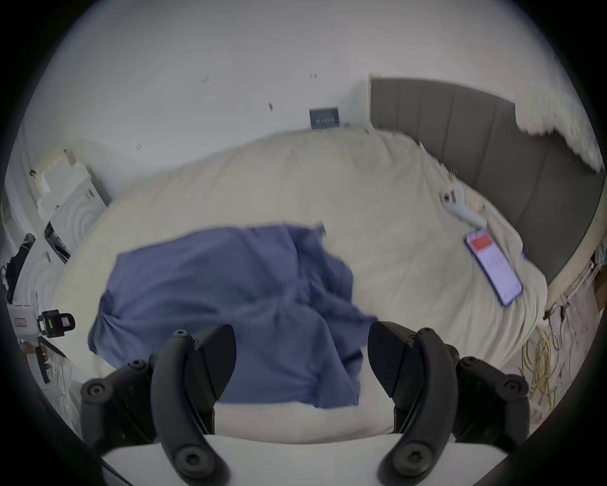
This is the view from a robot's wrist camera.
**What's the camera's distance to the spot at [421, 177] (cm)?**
roughly 40.5 cm

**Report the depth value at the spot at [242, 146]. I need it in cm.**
roughly 87.3 cm

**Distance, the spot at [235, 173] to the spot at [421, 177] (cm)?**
roughly 60.0 cm

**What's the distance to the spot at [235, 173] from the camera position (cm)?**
roughly 58.1 cm

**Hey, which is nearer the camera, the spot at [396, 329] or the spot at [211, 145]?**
the spot at [396, 329]

